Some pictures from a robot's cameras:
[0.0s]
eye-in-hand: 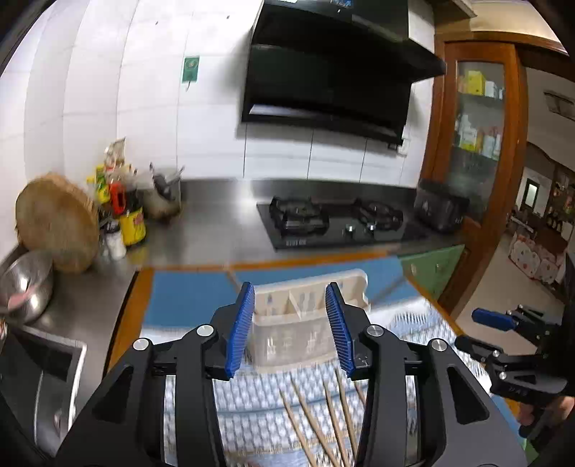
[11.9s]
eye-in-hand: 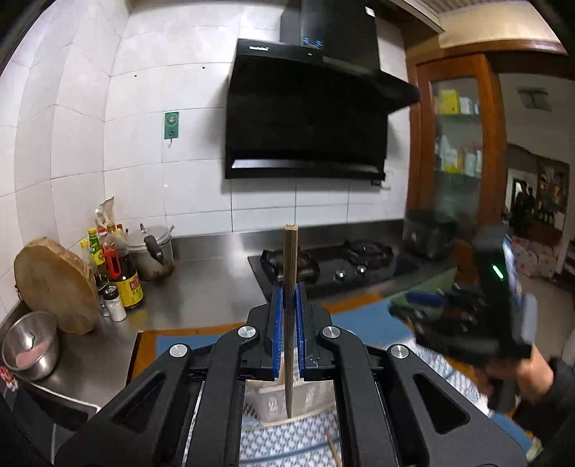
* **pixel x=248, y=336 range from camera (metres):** 0.079
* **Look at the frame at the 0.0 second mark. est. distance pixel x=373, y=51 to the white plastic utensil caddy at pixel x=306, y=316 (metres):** 1.061
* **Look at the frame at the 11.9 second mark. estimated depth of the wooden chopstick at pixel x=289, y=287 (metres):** 0.113
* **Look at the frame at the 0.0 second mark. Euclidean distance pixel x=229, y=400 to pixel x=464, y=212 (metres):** 1.303
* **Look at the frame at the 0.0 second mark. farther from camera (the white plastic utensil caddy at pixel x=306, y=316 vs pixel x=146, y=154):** pixel x=146, y=154
